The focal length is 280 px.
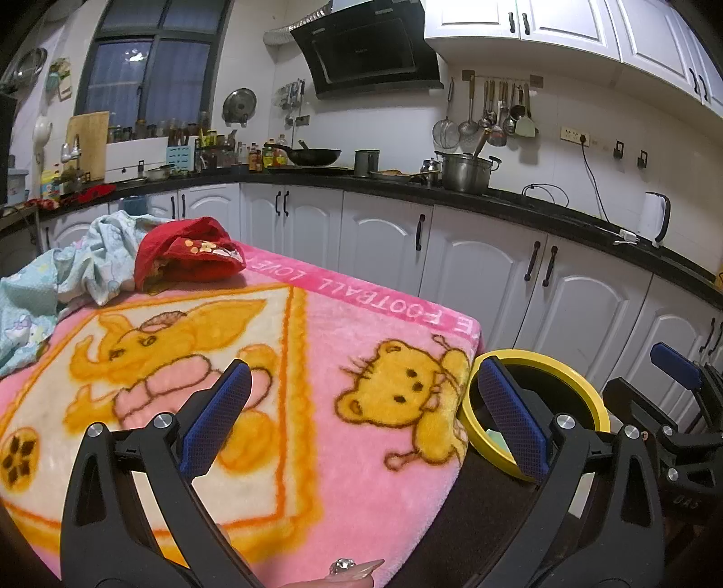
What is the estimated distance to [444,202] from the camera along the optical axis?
840 mm

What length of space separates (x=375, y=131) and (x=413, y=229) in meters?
0.91

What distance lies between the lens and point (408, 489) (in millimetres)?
176

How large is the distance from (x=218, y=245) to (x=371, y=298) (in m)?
0.30

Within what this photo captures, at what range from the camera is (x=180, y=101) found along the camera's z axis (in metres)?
1.42

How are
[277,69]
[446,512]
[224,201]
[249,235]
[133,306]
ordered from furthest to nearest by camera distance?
[277,69] → [249,235] → [224,201] → [133,306] → [446,512]

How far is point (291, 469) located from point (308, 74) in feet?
7.60

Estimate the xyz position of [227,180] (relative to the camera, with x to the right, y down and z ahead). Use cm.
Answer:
(-79.8, -63.8, 144.1)

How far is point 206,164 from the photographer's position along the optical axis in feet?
5.40

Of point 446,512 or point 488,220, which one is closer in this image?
point 446,512

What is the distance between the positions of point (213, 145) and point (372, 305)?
1930 millimetres

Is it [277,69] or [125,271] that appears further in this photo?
[277,69]

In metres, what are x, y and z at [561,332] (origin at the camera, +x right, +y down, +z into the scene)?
(0.639, 0.144, 0.713)

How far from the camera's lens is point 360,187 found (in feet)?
3.34

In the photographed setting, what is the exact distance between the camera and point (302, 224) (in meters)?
1.29

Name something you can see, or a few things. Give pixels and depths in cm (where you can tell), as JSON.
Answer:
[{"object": "light blue cloth", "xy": [86, 267]}, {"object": "red cloth", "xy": [190, 253], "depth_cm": 41.4}, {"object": "pink cartoon blanket", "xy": [316, 452], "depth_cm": 20.3}]

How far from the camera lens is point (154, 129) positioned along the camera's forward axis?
132.0 centimetres

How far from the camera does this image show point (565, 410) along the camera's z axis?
1.192 feet
